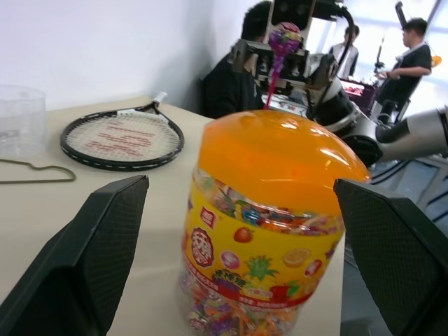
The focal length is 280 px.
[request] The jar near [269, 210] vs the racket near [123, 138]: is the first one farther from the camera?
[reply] no
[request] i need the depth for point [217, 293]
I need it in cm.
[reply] That's 22.1 cm.
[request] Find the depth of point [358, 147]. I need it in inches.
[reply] About 15.6 in.
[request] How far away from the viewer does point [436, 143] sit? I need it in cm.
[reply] 36.3 cm.
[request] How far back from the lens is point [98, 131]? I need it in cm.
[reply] 63.6 cm, roughly.
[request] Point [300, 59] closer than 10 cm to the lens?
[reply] no
